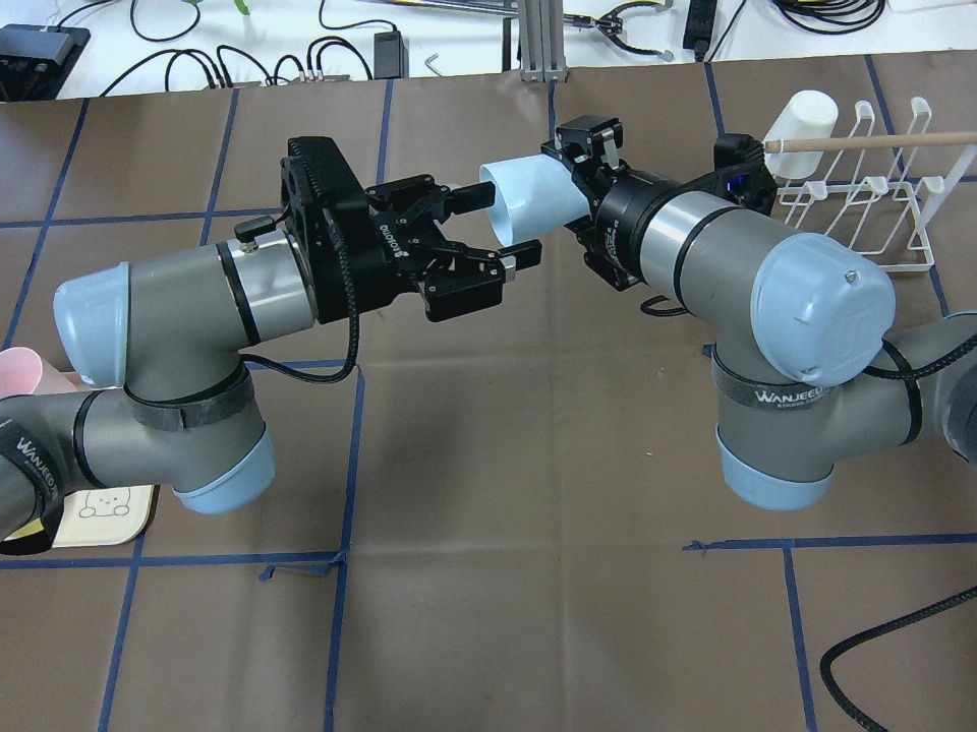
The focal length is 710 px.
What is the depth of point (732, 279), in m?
0.412
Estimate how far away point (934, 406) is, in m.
0.451
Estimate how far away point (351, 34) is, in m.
1.250
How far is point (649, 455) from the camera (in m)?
0.827
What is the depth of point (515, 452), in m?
0.836
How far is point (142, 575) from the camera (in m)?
0.801
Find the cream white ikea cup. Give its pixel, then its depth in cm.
(809, 114), 81.6 cm
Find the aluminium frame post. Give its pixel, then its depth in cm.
(543, 61), 103.6 cm
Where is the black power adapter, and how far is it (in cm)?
(699, 20), 118.7 cm
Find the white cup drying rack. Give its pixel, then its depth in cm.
(914, 216), 92.6 cm
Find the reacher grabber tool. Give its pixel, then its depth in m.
(609, 20), 1.215 m
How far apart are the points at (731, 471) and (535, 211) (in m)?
0.262
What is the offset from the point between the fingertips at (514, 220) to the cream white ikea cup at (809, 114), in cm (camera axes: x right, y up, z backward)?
33.0, 16.9, -23.3
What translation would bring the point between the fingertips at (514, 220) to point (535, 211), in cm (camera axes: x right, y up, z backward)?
1.7, 0.8, -0.7
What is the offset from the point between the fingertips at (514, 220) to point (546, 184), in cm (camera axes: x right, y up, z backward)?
2.6, 3.1, -0.5
